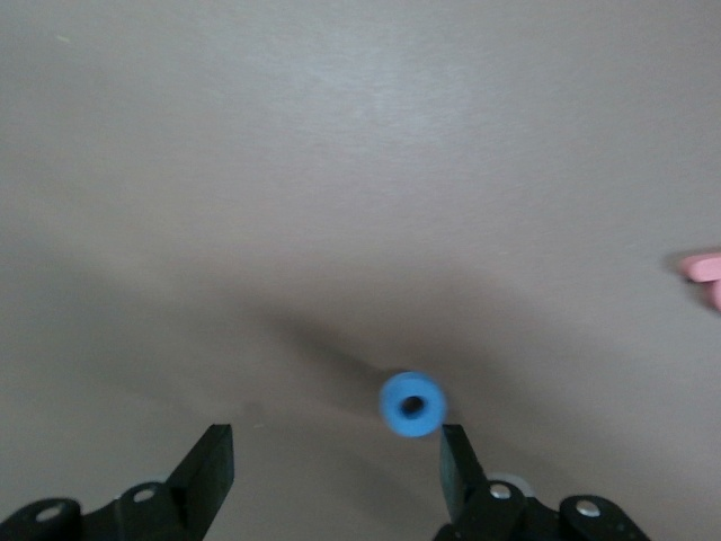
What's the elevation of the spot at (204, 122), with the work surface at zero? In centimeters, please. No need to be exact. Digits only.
0
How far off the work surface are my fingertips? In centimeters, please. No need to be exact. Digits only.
2
